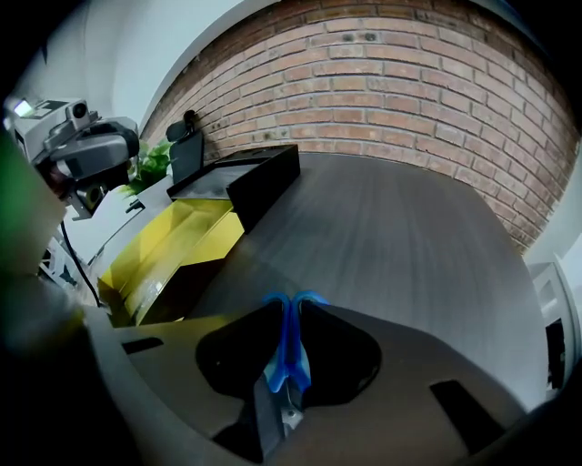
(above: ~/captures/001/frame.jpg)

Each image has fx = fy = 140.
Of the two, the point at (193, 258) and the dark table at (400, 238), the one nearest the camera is the point at (193, 258).
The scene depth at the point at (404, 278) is 125 mm.
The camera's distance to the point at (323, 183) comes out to 300 mm.
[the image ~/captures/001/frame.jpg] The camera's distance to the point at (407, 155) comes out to 351 mm.
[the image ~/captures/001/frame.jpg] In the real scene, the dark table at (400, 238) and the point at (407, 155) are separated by 413 mm, point to point.
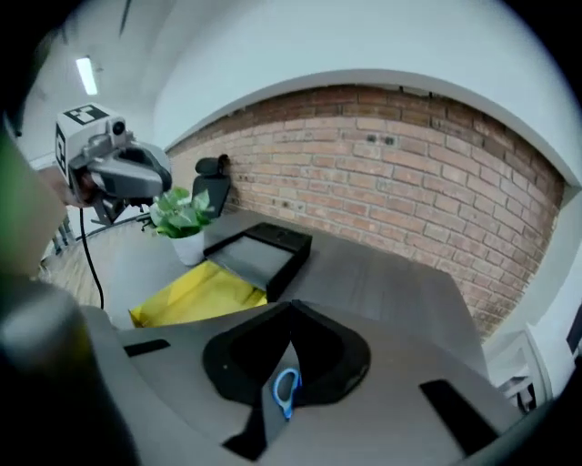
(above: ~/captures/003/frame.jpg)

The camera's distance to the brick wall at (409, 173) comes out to 395 mm.
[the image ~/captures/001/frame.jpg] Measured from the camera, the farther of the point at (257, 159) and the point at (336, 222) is the point at (257, 159).
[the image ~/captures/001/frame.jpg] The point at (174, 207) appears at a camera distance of 233 mm.
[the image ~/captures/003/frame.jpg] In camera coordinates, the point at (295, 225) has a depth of 718 mm.
